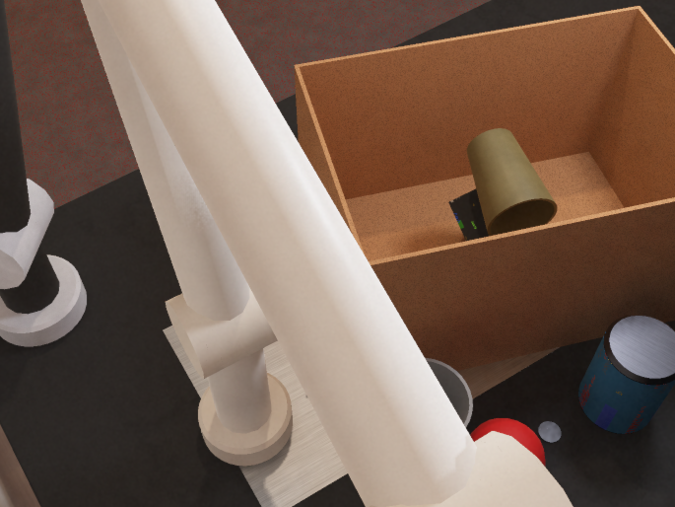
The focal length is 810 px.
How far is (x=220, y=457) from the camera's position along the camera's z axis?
0.784m

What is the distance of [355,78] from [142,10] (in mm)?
471

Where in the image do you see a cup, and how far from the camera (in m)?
[507,183], 0.795 m

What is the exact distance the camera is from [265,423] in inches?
30.63

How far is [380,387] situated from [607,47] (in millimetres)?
698

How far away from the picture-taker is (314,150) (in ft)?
2.599

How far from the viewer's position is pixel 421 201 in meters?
0.989

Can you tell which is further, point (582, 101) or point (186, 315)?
point (582, 101)

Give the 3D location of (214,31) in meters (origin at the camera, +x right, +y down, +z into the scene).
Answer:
(-0.059, -0.107, 0.389)

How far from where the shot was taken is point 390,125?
911mm

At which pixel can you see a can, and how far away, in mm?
(632,373), 728 mm

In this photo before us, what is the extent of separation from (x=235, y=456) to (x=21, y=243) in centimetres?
28.5

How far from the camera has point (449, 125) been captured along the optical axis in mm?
935

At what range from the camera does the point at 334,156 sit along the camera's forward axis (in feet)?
3.039

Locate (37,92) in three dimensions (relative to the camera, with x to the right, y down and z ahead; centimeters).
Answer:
(-79.2, -42.6, 213.0)

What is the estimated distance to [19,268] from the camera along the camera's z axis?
2.504 feet

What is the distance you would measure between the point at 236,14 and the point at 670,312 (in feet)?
5.787

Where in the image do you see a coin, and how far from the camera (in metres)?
(549,432), 0.809 metres

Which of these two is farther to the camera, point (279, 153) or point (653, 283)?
point (653, 283)
